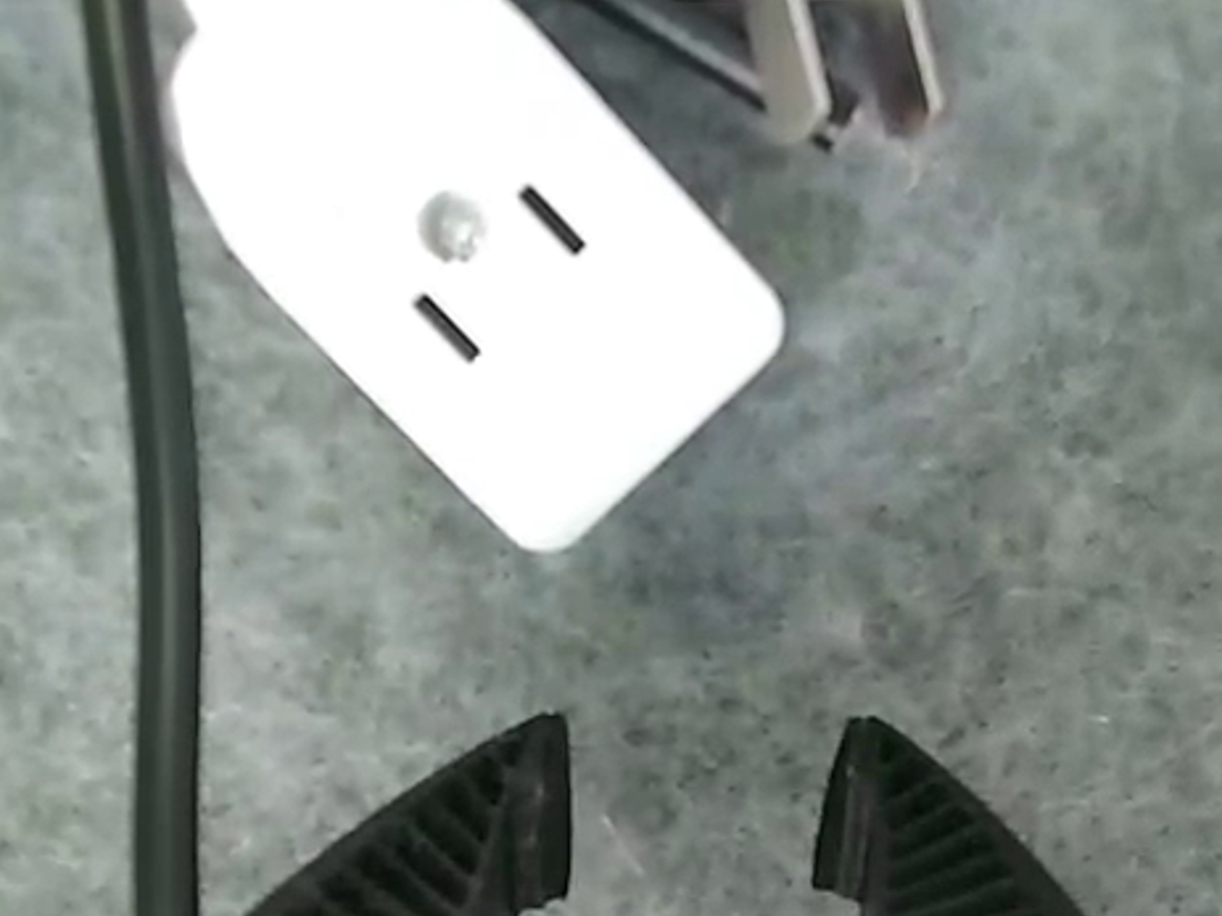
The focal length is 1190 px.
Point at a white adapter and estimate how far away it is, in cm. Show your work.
Location: (399, 157)
Opposite edges: (289, 312), (565, 62)
Apparent span = √((565 - 289)² + (312 - 62)²) = 372 px
True span ≈ 3.0 cm
Distance = focal length · true span / apparent span = 1190 · 3.0 / 372 = 9.6 cm
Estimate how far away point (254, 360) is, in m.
0.12
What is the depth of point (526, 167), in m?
0.10
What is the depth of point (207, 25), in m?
0.09
